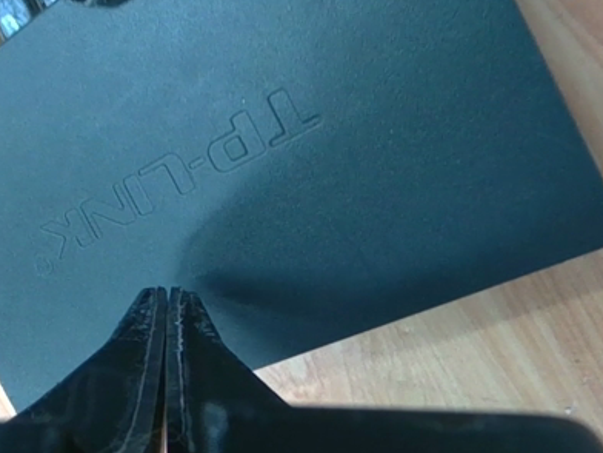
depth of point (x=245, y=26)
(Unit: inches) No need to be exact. Around 5in.
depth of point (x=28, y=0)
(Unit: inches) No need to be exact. Around 6in.
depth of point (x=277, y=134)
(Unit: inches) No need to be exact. Around 6in.
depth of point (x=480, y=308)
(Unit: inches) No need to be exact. Around 7in.
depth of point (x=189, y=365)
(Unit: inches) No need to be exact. Around 4in.
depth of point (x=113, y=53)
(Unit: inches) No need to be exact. Around 6in.
